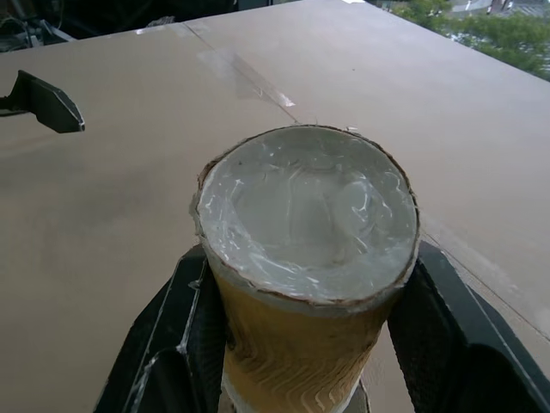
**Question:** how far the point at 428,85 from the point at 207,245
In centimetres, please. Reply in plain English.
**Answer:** The direct distance between the point at 428,85 and the point at 207,245 works out to 49.1 cm.

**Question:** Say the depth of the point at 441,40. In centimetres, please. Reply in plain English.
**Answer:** The picture puts the point at 441,40 at a depth of 56.7 cm.

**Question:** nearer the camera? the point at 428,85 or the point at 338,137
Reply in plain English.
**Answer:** Of the point at 338,137 and the point at 428,85, the one nearer the lens is the point at 338,137.

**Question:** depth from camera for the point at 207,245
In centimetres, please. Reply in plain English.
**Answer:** The picture puts the point at 207,245 at a depth of 6.8 cm.

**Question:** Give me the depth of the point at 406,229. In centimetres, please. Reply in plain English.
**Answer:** The distance from the camera to the point at 406,229 is 7.0 cm.

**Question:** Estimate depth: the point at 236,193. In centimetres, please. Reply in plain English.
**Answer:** The distance from the camera to the point at 236,193 is 7.8 cm.

